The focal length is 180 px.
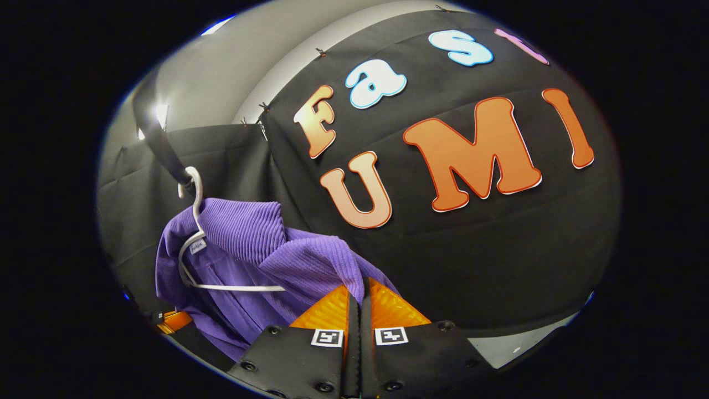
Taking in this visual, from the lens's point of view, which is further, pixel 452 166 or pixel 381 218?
pixel 381 218

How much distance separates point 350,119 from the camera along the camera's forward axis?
0.659m

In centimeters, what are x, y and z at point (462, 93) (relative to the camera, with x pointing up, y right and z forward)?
(40.4, 34.2, 38.2)

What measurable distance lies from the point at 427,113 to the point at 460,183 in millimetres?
280

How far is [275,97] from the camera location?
3.159ft

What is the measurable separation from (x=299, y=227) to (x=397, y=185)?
2.022ft

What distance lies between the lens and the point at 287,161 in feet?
3.179

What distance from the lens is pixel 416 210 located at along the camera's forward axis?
23.53 inches

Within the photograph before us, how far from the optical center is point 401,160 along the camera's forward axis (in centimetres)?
57.8

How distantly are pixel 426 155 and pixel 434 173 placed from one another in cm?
7.2

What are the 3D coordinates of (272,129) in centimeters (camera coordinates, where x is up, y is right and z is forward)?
(56.7, -56.4, 100.1)

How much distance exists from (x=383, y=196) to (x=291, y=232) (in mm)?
531

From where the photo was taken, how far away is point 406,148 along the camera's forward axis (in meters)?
0.557

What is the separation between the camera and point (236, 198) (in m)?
0.786

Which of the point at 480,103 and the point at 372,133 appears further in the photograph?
the point at 372,133

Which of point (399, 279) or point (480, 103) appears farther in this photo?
point (399, 279)

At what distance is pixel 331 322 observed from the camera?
0.252 ft
